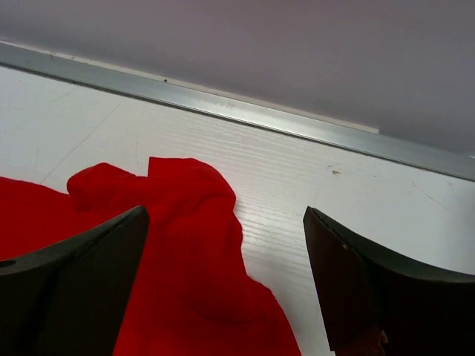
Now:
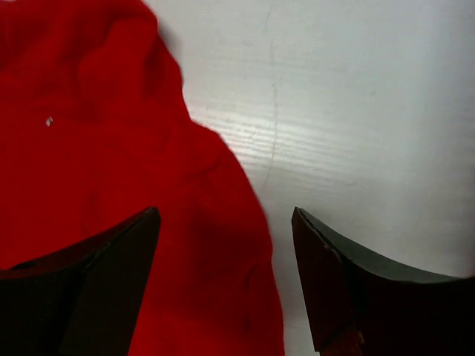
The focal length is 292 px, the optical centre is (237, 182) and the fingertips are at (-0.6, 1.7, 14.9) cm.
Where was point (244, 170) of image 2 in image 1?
[289, 322]
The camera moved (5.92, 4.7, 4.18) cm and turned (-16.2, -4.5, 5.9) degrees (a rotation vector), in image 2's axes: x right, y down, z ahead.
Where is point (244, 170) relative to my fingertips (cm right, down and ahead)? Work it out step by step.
In image 1: (289, 322)
Lens distortion: small
Corrected for the turn = (289, 322) rotated by (16.2, 4.5, -5.9) degrees = (317, 225)
Disparity in x = 317 − 244 = 73 px
Pixels from centre = 317 − 237 = 80 px
Depth = (focal length × move right − pixels from centre × move ahead) ÷ disparity = (292 × 5.92 − 80 × 4.18) ÷ 73 = (1728.64 − 334.4) ÷ 73 = 1394.24 ÷ 73 = 19.1 cm
Right of the camera = (x − centre x) × depth ÷ focal length = (244 − 237) × 19.1 ÷ 292 = 0.5 cm
Down from the camera = (y − centre y) × depth ÷ focal length = (170 − 182) × 19.1 ÷ 292 = -0.8 cm
From the fingertips = (right, down, depth) − fingertips = (0.5, -0.8, 19.1) − (-0.6, 1.7, 14.9) = (1.1, -2.5, 4.2) cm
Would closing now pinch that exact spot? no
